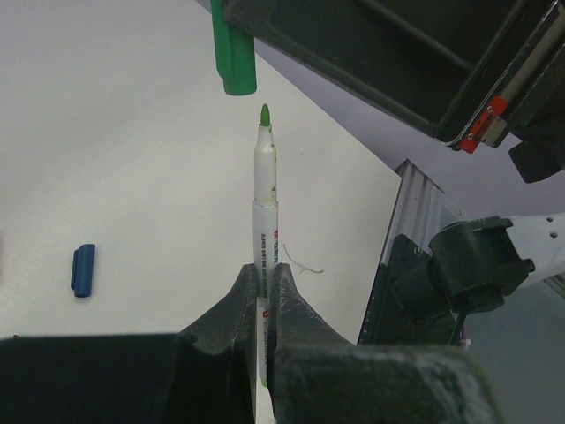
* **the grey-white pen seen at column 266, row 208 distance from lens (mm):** 131
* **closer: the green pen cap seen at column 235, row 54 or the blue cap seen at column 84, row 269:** green pen cap
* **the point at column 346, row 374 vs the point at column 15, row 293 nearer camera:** point at column 346, row 374
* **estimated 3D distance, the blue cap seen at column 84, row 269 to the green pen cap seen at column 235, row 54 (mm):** 230
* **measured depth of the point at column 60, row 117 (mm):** 325
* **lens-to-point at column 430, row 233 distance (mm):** 555
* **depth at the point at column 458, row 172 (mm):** 623
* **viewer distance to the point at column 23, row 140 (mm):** 295
